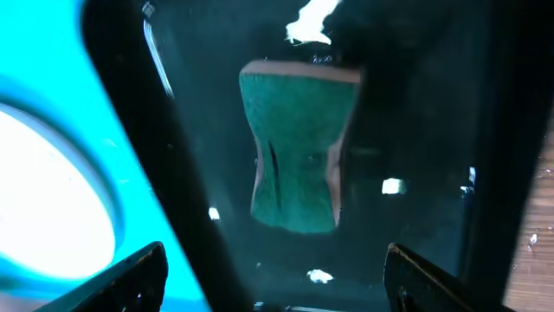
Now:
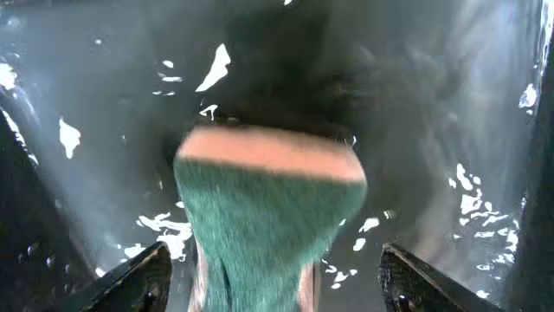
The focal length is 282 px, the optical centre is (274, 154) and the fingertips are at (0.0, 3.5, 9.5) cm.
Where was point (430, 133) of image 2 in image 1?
[418, 75]
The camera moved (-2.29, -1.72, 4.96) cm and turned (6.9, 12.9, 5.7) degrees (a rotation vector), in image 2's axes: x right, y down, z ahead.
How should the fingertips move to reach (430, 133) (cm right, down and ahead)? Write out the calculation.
In image 1: (418, 75)
Lens distortion: small
With the camera's turn undone = (418, 75) rotated by (-6.9, -12.9, -5.7) degrees = (337, 106)
Shift in x = 337 - 430 = -93 px
Pixels from centre = 337 - 274 = 63 px
Depth = (focal length * move right - pixels from centre * move ahead) / shift = (282 * (-2.29) - 63 * 4.96) / (-93) = (-645.78 - 312.48) / (-93) = -958.26 / (-93) = 10.3 cm
Right of the camera = (x - centre x) * depth / focal length = (430 - 274) * 10.3 / 282 = 5.7 cm
Down from the camera = (y - centre y) * depth / focal length = (133 - 154) * 10.3 / 282 = -0.8 cm
Offset = (right, down, depth) - fingertips = (5.7, -0.8, 10.3) - (0.0, 3.5, 9.5) = (5.7, -4.3, 0.8) cm
Between the fingers? no
